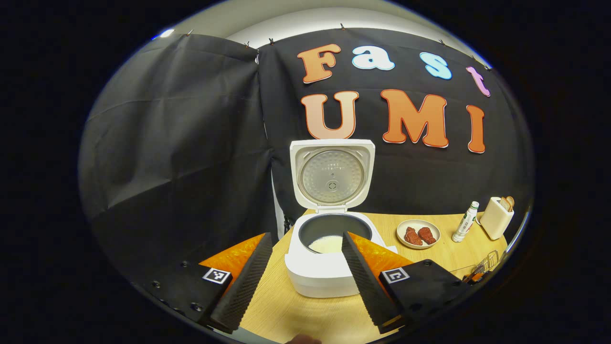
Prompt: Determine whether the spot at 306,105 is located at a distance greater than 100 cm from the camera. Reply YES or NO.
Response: NO

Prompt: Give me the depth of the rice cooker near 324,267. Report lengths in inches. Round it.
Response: 9

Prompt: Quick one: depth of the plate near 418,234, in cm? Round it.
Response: 44

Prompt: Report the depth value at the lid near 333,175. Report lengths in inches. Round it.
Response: 17

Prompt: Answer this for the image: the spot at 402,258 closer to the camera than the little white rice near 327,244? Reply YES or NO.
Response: YES

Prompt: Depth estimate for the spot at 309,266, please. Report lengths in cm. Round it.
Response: 23

